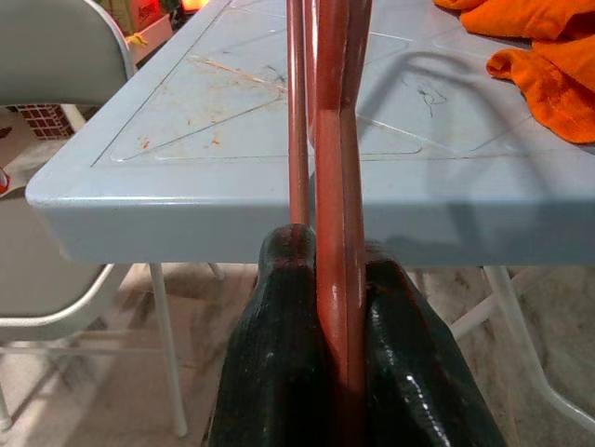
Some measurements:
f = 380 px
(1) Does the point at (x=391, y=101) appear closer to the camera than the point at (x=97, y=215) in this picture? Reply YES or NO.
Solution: NO.
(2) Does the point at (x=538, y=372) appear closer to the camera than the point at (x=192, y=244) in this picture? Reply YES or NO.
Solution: NO.
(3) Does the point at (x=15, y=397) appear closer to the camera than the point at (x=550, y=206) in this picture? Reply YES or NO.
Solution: NO.
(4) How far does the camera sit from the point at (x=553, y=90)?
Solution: Roughly 19.6 cm from the viewpoint.
